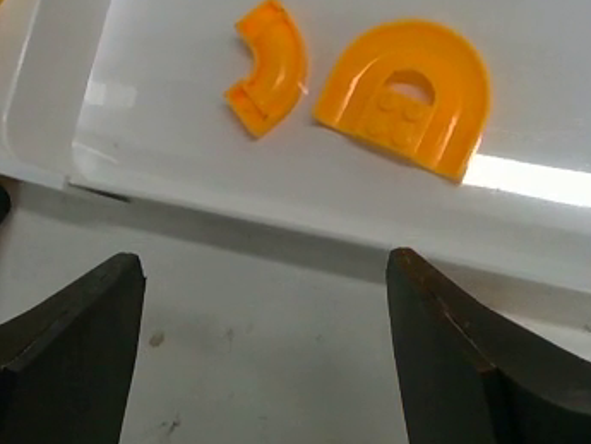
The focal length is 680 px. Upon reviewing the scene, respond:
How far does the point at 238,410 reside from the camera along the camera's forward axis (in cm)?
21.0

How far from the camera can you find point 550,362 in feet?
0.279

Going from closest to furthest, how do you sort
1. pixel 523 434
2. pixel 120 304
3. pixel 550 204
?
1. pixel 523 434
2. pixel 120 304
3. pixel 550 204

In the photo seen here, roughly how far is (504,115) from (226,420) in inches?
4.87

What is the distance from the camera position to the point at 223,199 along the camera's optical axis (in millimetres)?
215

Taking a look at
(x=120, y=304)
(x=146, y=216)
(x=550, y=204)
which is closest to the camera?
(x=120, y=304)

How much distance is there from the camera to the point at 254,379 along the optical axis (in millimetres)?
210

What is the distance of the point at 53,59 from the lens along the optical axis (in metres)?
0.208

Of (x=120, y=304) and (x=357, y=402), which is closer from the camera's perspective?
(x=120, y=304)

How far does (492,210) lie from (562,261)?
24 millimetres

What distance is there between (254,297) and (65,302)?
0.104 metres

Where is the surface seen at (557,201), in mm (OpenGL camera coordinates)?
(74, 6, -193)

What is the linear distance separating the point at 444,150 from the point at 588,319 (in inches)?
2.42

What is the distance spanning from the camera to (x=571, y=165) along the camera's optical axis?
193 millimetres

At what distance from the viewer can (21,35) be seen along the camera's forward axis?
0.241 meters

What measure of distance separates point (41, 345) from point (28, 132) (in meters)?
0.126

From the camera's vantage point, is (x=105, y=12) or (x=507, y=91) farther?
(x=105, y=12)

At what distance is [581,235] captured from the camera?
0.624ft

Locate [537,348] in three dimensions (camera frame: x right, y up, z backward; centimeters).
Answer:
(3.2, -1.7, -9.0)

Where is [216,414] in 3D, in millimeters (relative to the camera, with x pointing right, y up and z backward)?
(-24, -59, -211)

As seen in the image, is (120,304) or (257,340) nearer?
(120,304)

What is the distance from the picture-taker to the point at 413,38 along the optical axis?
0.646ft

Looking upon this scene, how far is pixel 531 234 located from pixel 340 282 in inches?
2.25
